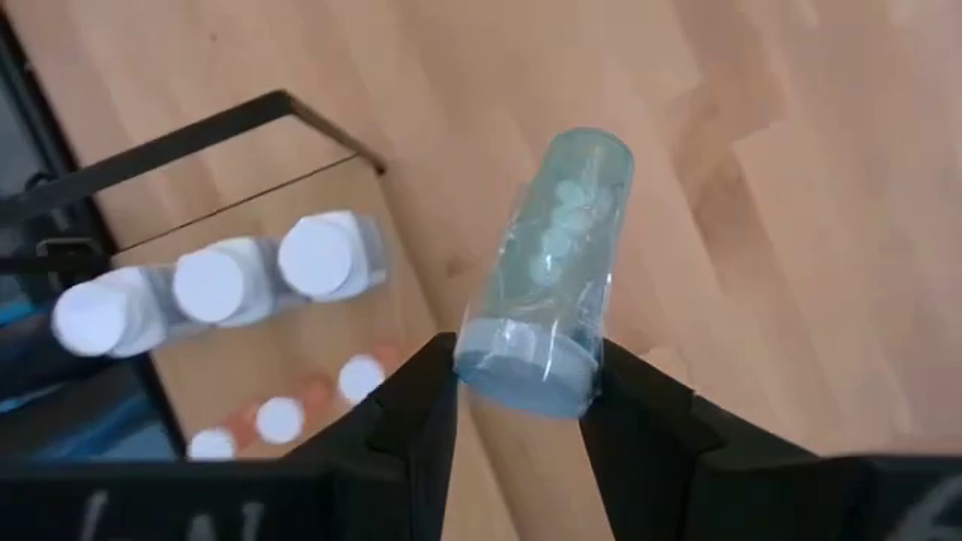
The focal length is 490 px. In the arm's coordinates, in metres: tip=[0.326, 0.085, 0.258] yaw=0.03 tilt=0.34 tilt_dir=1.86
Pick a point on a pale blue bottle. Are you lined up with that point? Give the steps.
Pale blue bottle: pixel (541, 271)
Where the gripper would land: (527, 352)
Offset right in the image ≈ 0.003 m
Offset up in the image ≈ 0.018 m
Image right, in the arm's axes = (cos(yaw), sin(yaw)) = (cos(0.03), sin(0.03)) = (1.000, 0.030)
Image up, in the arm's axes = (-sin(yaw), cos(yaw)) = (-0.030, 1.000)
Move = offset right × image right + offset up × image up = 0.003 × (1.000, 0.030) + 0.018 × (-0.030, 1.000) = (0.002, 0.018) m
New position = tip + move = (0.326, 0.085) + (0.002, 0.018) = (0.328, 0.103) m
Length of the move = √(0.002² + 0.018²) = 0.018 m
Lined up (within 0.02 m)? 0.018 < 0.02, so yes
